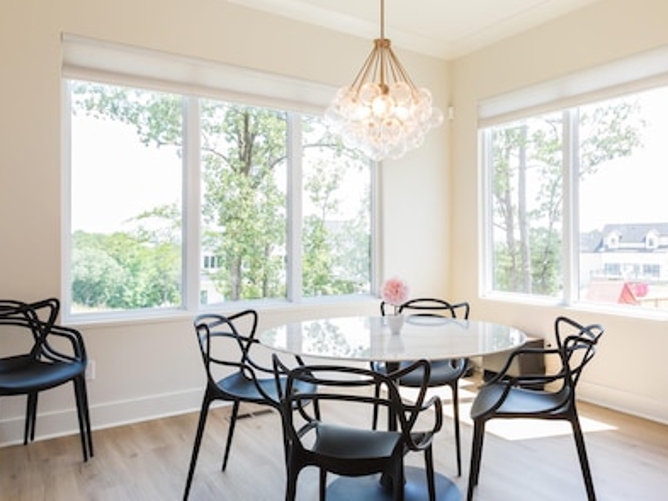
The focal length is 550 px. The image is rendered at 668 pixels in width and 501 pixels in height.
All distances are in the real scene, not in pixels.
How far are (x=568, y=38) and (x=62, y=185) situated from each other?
354 centimetres

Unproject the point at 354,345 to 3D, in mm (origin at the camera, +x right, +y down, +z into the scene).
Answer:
(92, 396, 2279)

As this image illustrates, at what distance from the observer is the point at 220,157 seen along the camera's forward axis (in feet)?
13.3

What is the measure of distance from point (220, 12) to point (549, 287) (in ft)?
10.3

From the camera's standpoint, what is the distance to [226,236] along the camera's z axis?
4087 mm

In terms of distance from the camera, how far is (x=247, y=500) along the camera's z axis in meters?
2.52

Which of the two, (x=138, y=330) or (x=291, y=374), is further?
(x=138, y=330)

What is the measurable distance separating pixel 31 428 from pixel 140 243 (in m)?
1.25

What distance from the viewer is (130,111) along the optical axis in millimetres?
3785

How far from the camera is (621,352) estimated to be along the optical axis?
3556 millimetres

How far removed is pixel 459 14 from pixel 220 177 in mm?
2186

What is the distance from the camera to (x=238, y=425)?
3.51m

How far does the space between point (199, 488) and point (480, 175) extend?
333 centimetres

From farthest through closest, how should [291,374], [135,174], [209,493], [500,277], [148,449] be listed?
[500,277] > [135,174] > [148,449] > [209,493] > [291,374]

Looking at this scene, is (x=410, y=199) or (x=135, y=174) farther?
(x=410, y=199)

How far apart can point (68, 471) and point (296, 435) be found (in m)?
1.69

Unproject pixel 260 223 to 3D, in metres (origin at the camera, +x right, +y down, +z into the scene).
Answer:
(-0.53, -0.20, 4.21)

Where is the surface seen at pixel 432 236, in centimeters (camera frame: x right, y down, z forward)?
(91, -12, 491)

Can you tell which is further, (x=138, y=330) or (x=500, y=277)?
(x=500, y=277)

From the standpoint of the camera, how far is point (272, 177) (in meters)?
4.27

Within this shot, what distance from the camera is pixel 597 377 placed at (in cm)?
371

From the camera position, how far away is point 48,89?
3.38 meters

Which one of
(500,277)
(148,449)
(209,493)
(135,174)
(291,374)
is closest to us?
(291,374)
